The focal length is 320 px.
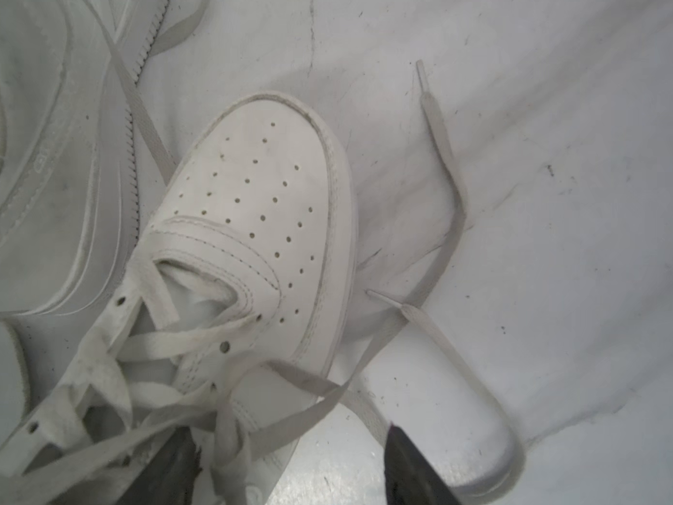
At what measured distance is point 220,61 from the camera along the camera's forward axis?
19.3 centimetres

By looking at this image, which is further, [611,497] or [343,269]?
[611,497]

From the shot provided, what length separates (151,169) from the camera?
18.7 centimetres

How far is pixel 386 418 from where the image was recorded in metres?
0.167

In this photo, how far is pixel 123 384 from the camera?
0.286 ft

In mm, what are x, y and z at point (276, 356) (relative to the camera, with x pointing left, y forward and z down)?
(23, 120, 37)

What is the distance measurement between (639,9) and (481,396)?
19.2 centimetres

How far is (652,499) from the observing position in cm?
16.0

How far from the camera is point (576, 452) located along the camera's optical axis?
16.3 cm

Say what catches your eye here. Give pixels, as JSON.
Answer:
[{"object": "loose laces", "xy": [189, 342]}]

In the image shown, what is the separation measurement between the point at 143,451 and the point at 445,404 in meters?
0.136

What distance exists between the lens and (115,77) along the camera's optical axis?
154 mm

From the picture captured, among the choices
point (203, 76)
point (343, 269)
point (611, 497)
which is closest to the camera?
point (343, 269)

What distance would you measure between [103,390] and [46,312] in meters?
0.101

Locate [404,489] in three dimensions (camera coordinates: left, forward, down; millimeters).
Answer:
(-16, 81, 54)

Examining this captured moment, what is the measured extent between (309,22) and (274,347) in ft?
0.575

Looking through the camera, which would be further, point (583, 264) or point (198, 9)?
point (198, 9)

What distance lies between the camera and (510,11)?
188 millimetres
